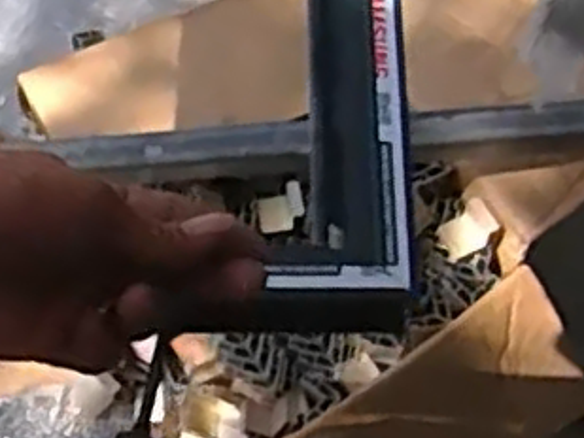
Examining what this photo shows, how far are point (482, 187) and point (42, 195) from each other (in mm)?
848

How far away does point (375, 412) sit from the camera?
44.36 inches

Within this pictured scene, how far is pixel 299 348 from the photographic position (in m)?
1.271

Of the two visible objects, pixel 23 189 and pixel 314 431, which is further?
pixel 314 431

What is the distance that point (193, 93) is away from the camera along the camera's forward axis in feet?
4.413

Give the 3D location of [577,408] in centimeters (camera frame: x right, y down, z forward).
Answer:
(29.8, 19.9, 119.4)

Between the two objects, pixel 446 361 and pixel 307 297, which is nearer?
pixel 307 297

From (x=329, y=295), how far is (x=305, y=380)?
0.697 m

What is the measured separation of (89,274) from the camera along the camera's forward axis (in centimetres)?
42.6

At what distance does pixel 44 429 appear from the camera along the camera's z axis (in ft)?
4.334

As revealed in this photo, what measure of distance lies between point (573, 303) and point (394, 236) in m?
0.854

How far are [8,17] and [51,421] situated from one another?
62.1cm

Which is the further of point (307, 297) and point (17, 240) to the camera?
point (307, 297)

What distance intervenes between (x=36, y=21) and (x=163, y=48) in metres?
0.416

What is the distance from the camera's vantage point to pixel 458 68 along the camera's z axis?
49.89 inches

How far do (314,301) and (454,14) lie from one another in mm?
760

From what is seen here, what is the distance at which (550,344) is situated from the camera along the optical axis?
117.9 cm

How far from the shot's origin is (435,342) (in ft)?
3.772

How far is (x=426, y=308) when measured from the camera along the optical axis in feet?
4.071

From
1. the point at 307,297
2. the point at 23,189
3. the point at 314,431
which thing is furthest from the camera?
the point at 314,431

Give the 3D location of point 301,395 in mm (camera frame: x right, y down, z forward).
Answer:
(10, 196, 1263)

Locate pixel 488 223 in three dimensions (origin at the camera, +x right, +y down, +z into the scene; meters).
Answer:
(0.209, 0.005, 1.213)

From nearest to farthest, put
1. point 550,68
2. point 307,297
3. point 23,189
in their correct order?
point 23,189 < point 307,297 < point 550,68
